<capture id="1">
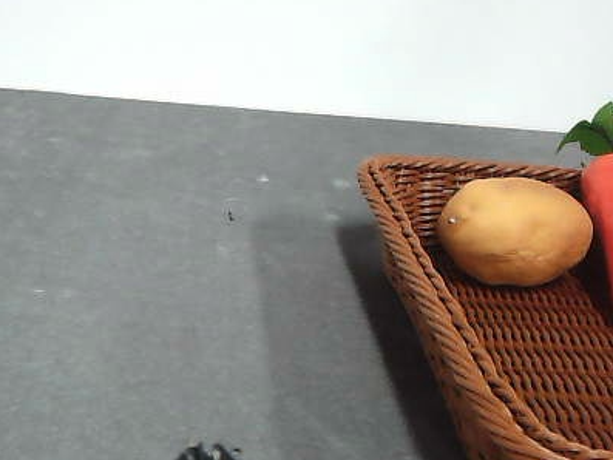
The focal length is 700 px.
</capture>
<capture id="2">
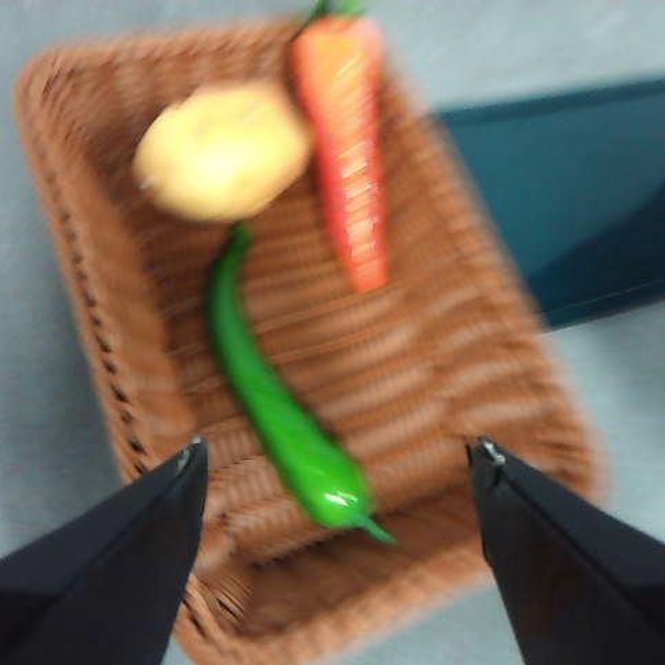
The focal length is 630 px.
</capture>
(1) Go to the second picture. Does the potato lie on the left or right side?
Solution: left
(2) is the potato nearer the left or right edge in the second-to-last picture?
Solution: right
